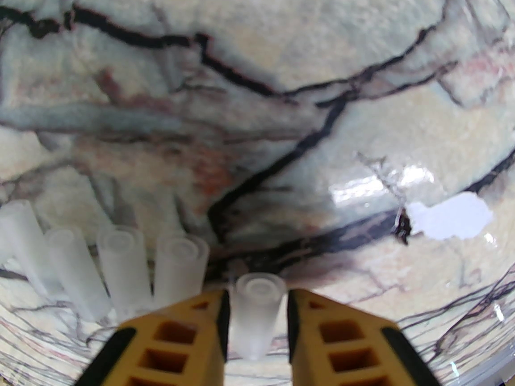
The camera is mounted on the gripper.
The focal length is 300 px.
The pen cap near (260, 313) sits 0.011 meters from the gripper's fingertips.
